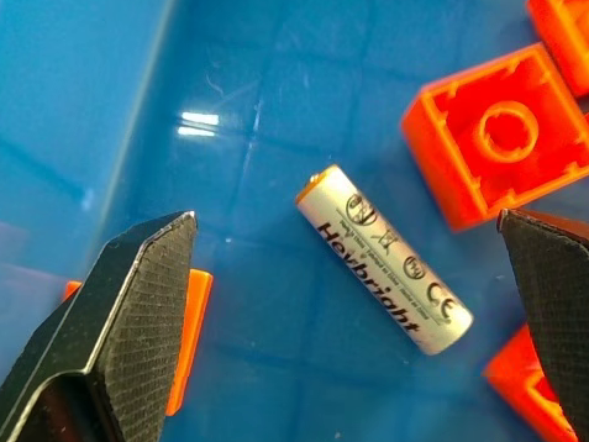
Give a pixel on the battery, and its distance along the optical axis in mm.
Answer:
(384, 258), 125 mm

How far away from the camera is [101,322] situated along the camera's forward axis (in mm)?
63

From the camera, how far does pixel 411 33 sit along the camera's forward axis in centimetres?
15.0

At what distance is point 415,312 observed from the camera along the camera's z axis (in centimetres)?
12.6

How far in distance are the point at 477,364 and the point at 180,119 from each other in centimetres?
10.7

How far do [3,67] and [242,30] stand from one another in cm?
8.1

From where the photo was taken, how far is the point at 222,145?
142 millimetres

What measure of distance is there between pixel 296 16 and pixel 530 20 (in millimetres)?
72

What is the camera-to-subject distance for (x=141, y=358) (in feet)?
0.232

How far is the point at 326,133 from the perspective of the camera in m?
0.144

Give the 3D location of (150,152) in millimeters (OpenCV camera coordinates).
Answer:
(-42, -20, 138)

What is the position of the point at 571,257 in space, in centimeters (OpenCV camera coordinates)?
(4.3, 0.6, 7.8)

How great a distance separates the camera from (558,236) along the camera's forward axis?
8.2 cm

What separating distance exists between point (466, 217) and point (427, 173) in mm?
17

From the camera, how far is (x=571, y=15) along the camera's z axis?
139mm

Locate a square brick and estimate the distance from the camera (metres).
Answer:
[501,132], 0.129 metres
